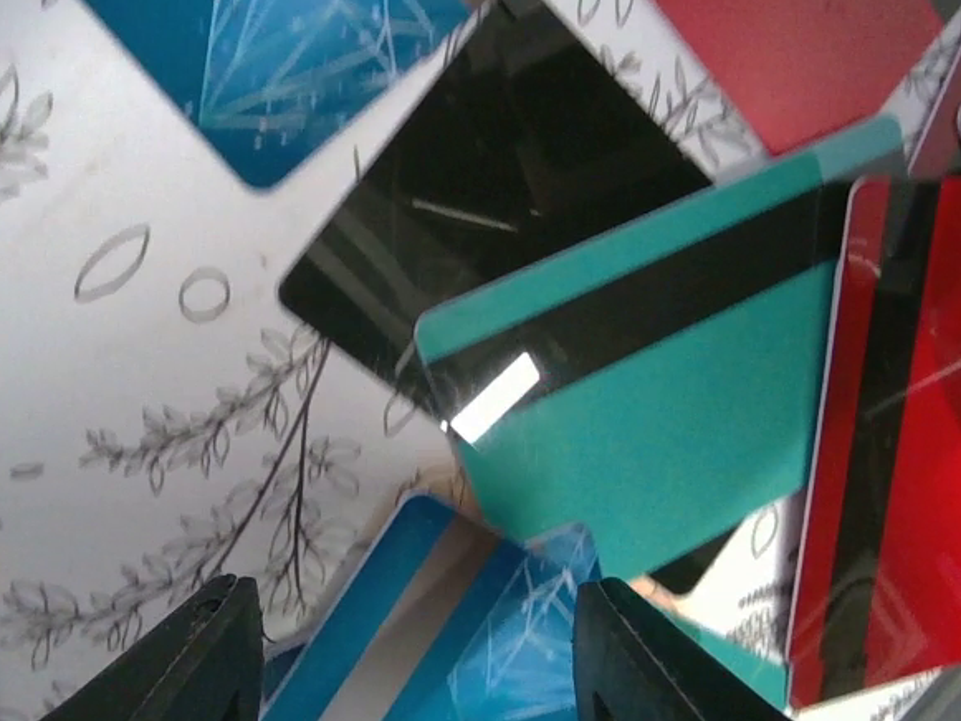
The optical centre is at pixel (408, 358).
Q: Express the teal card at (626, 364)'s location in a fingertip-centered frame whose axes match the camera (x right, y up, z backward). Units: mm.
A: (31, 34, -12)
